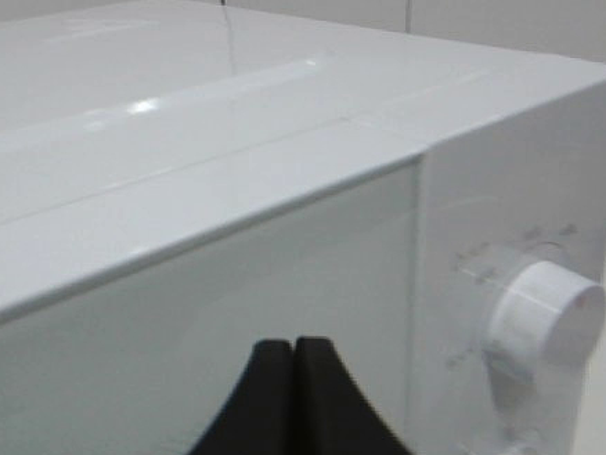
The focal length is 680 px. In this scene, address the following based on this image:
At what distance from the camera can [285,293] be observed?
161 millimetres

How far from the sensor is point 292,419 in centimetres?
9.9

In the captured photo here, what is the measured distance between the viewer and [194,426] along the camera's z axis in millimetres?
155

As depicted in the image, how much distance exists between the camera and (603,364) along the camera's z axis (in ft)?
1.571

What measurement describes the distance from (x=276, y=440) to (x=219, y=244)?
65 mm

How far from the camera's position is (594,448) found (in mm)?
412

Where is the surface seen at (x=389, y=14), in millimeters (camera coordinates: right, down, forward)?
(97, -239, 762)

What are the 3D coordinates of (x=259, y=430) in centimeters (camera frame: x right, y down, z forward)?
(-0.6, 2.6, 8.7)

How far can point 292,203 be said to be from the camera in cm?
15.4

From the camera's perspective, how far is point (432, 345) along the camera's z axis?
20.9cm

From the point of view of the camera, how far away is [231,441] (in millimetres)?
84

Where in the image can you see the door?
(127, 365)
